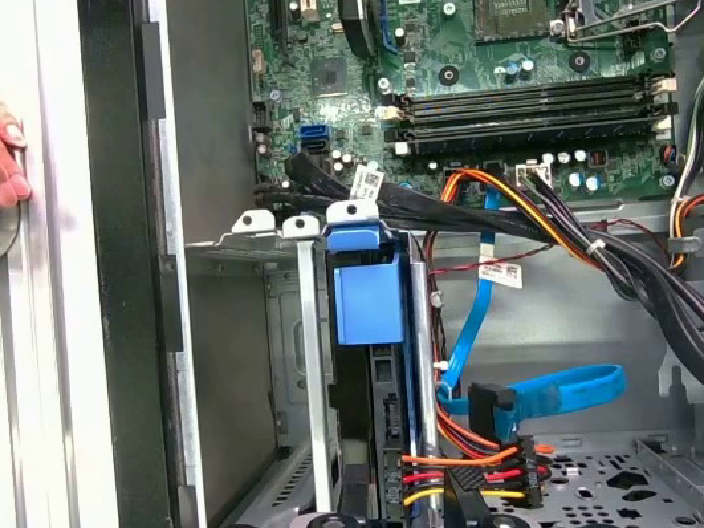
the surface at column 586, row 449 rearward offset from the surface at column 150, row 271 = 139 mm
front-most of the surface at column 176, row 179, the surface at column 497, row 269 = The surface at column 176, row 179
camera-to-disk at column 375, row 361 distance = 180 mm
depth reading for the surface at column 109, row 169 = 173 mm
